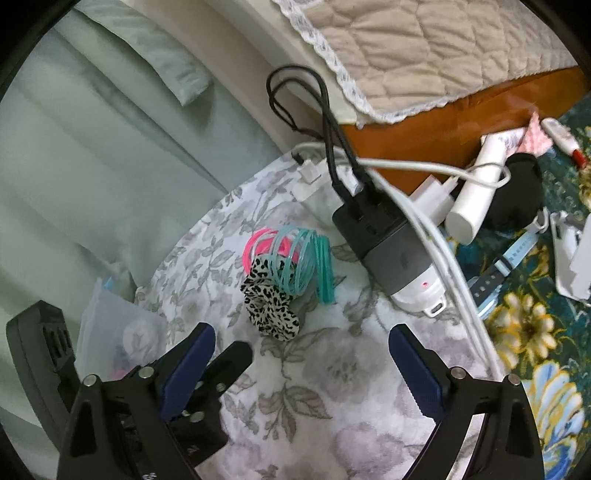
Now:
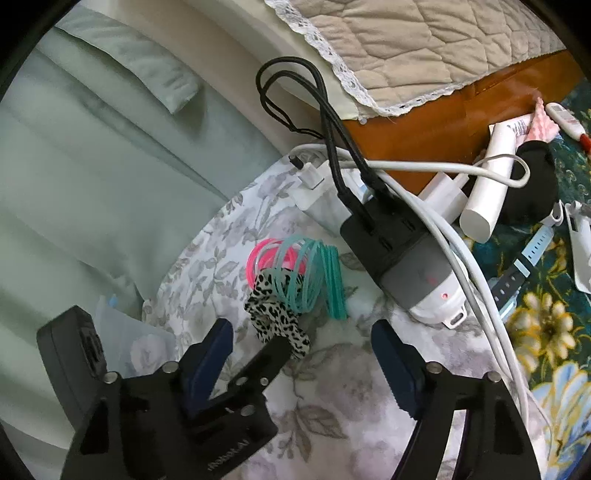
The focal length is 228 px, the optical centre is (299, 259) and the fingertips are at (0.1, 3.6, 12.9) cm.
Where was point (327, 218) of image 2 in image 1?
[321, 210]
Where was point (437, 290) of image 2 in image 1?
[418, 279]
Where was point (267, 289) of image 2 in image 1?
[263, 272]
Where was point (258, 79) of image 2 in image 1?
[269, 82]
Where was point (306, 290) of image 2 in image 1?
[298, 276]
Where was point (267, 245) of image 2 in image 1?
[264, 235]
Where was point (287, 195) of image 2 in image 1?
[285, 191]
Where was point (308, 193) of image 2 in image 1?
[305, 187]
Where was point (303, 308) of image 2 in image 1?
[295, 291]
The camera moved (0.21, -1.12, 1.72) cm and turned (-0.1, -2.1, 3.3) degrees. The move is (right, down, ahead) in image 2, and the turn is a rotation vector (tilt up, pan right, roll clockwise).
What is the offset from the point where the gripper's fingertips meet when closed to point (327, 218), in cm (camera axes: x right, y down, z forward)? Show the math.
In image 1: (321, 210)
Lens distortion: small
Corrected for the turn = (321, 210) rotated by (0.1, 2.1, -3.3) degrees = (327, 208)
Disparity in y = 208 - 218 = -10 px
Pixels from centre = 208 - 259 = -51 px
Depth = (focal length * move down - pixels from centre * move ahead) / disparity = (228 * (-1.12) - (-51) * 1.72) / (-10) = (-255.36 - (-87.72)) / (-10) = -167.64 / (-10) = 16.8 cm
Right of the camera = (x - centre x) * depth / focal length = (327 - 299) * 16.8 / 228 = 2.1 cm
Down from the camera = (y - centre y) * depth / focal length = (218 - 259) * 16.8 / 228 = -3.0 cm
Offset = (right, down, depth) - fingertips = (2.1, -3.0, 16.8) - (0.1, 3.6, 12.9) = (2.0, -6.6, 3.9) cm
Between the fingers? no
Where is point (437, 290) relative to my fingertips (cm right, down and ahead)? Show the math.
In image 1: (418, 279)
Lens distortion: too large to triangulate
Estimated depth ≈ 12.6 cm
Right of the camera ≈ 8.9 cm
Down from the camera ≈ 2.0 cm
Offset = (right, down, depth) - fingertips = (8.9, 2.0, 12.6) - (0.1, 3.6, 12.9) = (8.8, -1.6, -0.3) cm
Between the fingers? no
